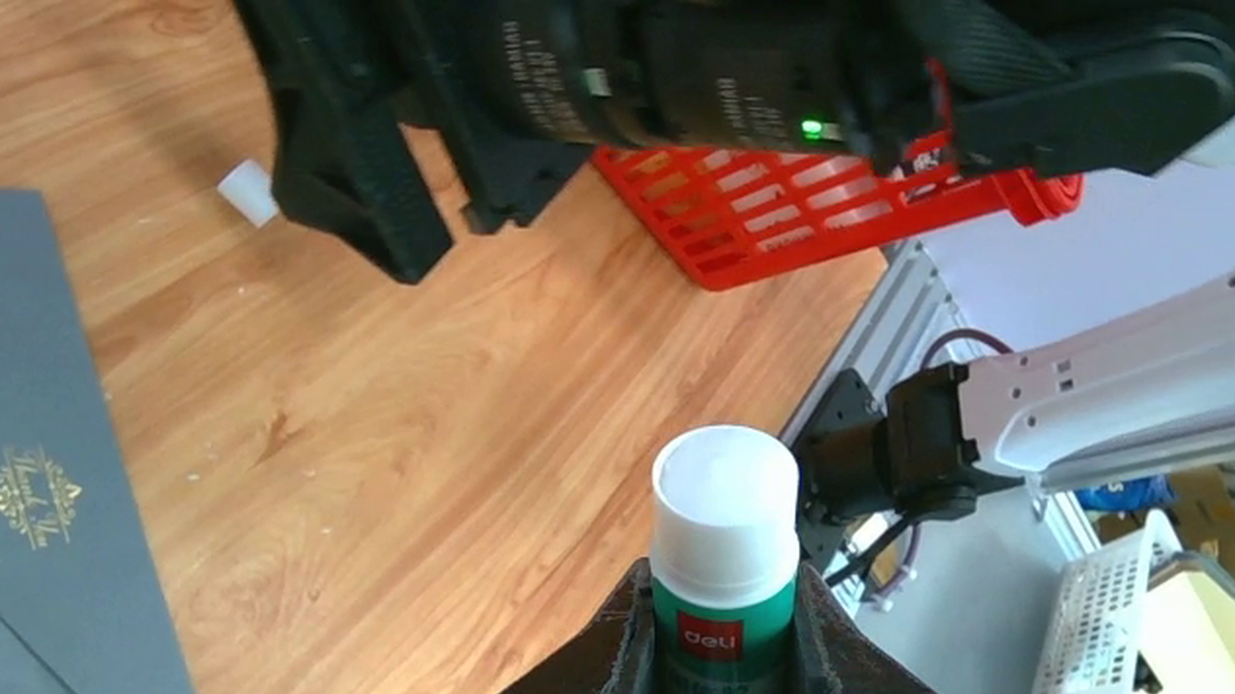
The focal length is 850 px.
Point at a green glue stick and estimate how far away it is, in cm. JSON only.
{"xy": [725, 472], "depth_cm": 10.5}
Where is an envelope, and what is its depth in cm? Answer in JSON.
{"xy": [36, 648], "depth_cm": 27.9}
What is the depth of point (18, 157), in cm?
30.5
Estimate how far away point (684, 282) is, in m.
0.55
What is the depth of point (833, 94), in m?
0.18
